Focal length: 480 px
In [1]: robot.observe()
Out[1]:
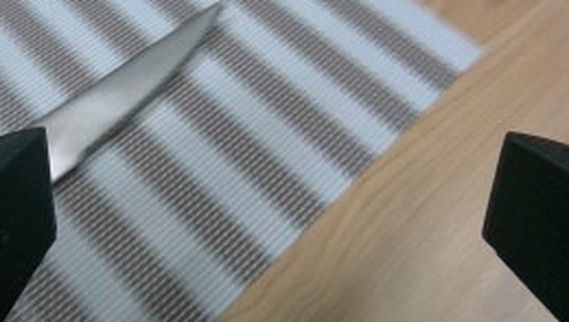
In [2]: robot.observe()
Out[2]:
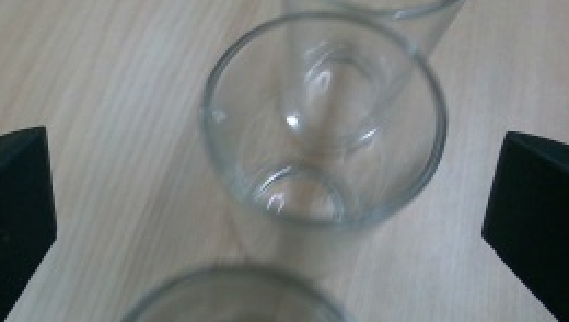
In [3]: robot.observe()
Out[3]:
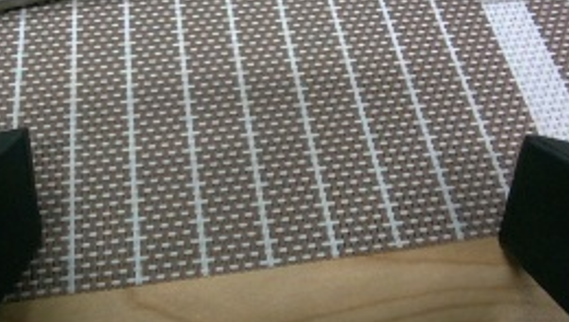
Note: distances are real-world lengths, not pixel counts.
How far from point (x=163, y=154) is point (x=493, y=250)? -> 0.070 metres
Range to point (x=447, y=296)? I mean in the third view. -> Looks like 0.097 metres.
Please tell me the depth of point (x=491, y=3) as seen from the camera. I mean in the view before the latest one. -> The camera is 0.276 metres from point (x=491, y=3).
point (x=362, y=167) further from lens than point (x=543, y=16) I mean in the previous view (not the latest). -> no
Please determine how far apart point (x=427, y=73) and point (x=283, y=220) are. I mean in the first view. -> Estimated: 0.073 metres.
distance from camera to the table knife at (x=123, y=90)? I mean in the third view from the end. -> Its depth is about 0.145 metres.
